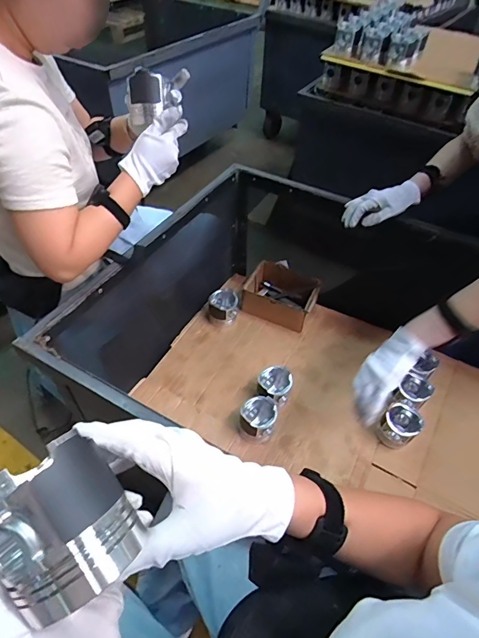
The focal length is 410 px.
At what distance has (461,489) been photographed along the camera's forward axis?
2.966ft

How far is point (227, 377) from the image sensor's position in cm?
108.8

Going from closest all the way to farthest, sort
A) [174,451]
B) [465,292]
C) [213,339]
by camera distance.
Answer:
[174,451], [465,292], [213,339]

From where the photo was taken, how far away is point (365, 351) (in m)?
1.143

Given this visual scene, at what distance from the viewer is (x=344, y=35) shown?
50.50 inches

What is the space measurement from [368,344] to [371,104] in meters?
0.778

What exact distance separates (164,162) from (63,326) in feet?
1.126

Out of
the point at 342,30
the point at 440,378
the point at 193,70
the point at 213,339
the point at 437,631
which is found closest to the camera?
the point at 437,631

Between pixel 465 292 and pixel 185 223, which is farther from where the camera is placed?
pixel 185 223

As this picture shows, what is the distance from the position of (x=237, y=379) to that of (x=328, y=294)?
475mm

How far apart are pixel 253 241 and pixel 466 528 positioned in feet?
4.496

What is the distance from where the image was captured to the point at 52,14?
0.617 meters

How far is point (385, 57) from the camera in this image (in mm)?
1231

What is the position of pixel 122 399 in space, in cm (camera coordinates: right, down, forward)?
(-17.6, 12.2, 62.0)

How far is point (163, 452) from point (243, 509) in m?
0.078

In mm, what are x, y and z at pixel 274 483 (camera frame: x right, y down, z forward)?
(30, 138, 346)

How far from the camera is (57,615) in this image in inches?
9.38

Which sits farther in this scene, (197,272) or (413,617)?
(197,272)

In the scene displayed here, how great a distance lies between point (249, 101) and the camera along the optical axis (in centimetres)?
219.5

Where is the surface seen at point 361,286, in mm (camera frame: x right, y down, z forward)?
(371, -99, 1263)

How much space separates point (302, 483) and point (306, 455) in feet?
1.758

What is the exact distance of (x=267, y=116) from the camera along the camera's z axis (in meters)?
2.372
